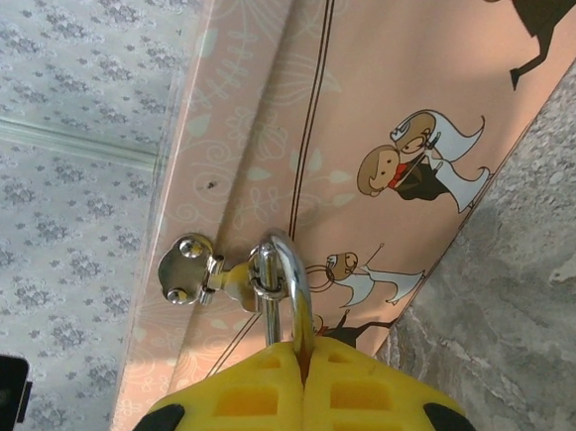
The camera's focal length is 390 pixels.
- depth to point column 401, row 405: 6 centimetres.
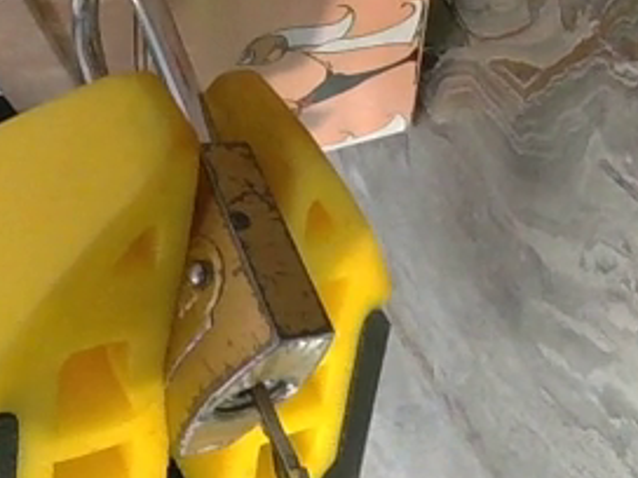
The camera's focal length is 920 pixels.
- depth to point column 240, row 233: 9 centimetres.
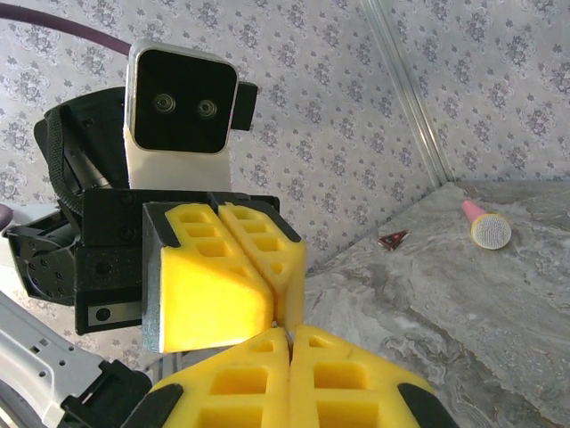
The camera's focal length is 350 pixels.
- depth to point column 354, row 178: 79 centimetres.
